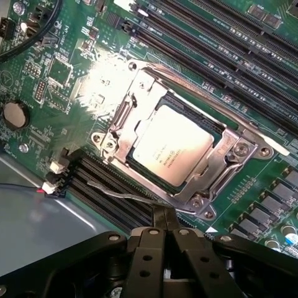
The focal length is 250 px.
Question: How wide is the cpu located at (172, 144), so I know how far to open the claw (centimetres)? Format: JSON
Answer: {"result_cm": 3.8}

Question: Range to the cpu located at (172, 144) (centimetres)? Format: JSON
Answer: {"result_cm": 15.1}

